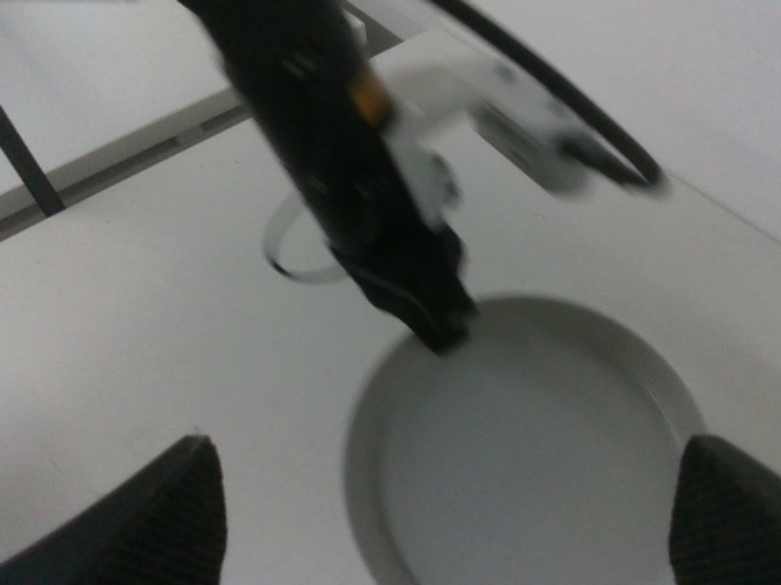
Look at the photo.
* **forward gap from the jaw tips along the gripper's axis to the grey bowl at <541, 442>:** 324 millimeters
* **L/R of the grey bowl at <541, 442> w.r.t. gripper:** Right
